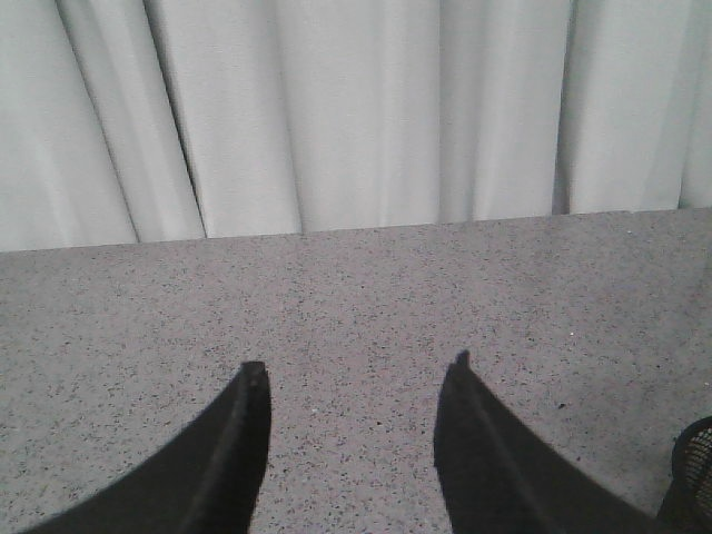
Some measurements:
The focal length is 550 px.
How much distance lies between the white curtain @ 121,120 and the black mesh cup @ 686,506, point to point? The segment joining the white curtain @ 121,120 and the black mesh cup @ 686,506 has a length of 52.9 cm.
